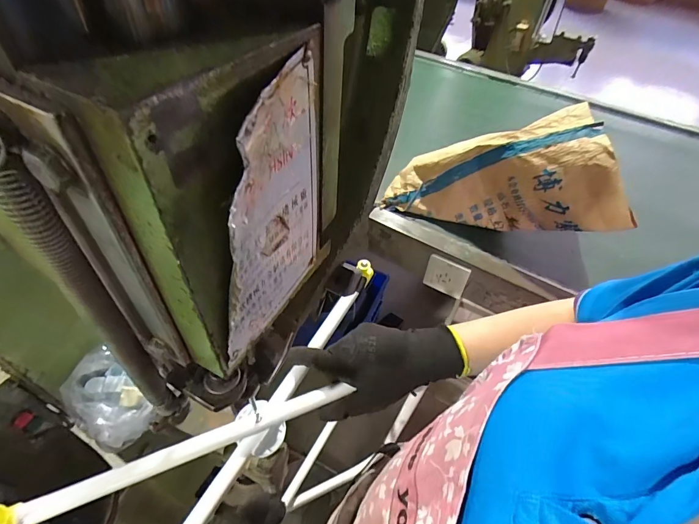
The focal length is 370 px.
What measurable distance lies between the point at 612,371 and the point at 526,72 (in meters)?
2.54

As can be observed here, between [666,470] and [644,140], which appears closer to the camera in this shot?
[666,470]

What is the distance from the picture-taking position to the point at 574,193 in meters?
0.67

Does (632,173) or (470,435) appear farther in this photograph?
(632,173)

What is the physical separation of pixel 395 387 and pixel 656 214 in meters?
1.47

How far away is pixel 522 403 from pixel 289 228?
0.15 m

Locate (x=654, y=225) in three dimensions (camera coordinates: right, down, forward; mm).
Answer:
(1118, -133, 1351)

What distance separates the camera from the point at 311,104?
132 mm

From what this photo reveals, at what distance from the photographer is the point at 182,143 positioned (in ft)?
0.29

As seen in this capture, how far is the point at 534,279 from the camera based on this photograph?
72.4cm

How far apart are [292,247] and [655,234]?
5.476ft

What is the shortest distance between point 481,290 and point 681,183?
3.471ft

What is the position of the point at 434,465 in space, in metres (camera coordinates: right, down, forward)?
(0.051, 0.123, 0.222)

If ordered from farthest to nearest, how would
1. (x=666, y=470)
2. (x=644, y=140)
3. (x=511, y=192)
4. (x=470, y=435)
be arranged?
(x=644, y=140), (x=511, y=192), (x=470, y=435), (x=666, y=470)

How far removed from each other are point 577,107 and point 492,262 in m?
0.36

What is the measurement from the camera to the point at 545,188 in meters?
0.71

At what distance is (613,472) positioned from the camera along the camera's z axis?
156mm

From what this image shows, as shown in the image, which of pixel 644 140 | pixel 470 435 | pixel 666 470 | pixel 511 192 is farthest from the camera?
pixel 644 140

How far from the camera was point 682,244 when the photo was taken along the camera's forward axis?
4.444ft

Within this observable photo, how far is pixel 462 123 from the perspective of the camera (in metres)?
1.60

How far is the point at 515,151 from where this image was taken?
0.73 m

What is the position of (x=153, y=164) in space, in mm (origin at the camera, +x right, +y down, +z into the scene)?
(-45, -22, 84)
